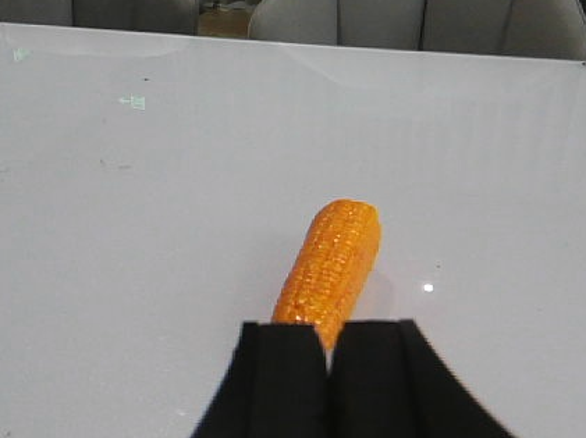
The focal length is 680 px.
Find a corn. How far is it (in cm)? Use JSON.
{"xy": [337, 256], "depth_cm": 38.8}
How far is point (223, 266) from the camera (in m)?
0.446
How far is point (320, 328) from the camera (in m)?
0.348
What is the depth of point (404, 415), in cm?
8.3
